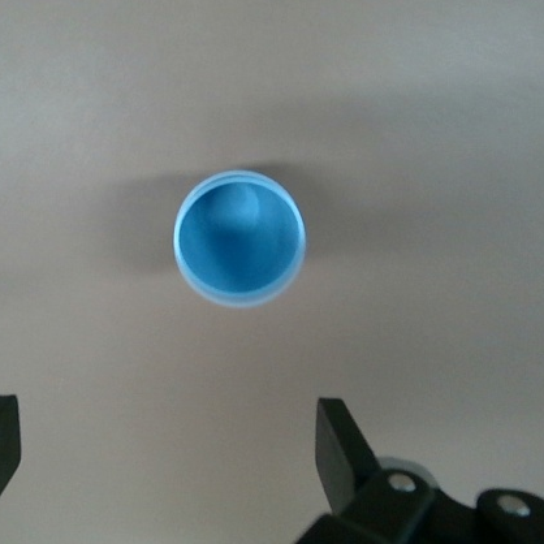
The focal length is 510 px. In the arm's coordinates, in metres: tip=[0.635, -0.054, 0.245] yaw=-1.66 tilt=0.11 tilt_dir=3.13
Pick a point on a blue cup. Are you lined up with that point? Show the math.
Blue cup: pixel (240, 228)
Spot straight below the gripper: (183, 258)
Offset right in the image ≈ 0.044 m
Offset up in the image ≈ 0.024 m
Image right, in the arm's axes = (cos(yaw), sin(yaw)) = (cos(-1.66), sin(-1.66)) = (-0.089, -0.996)
Image up, in the arm's axes = (-sin(yaw), cos(yaw)) = (0.996, -0.089)
Move = offset right × image right + offset up × image up = 0.044 × (-0.089, -0.996) + 0.024 × (0.996, -0.089) = (0.020, -0.046) m
Target = tip + move = (0.635, -0.054) + (0.020, -0.046) = (0.655, -0.100) m
Length of the move = √(0.020² + (-0.046)²) = 0.050 m
Lined up (within 0.02 m)? 0.050 ≥ 0.02, so no
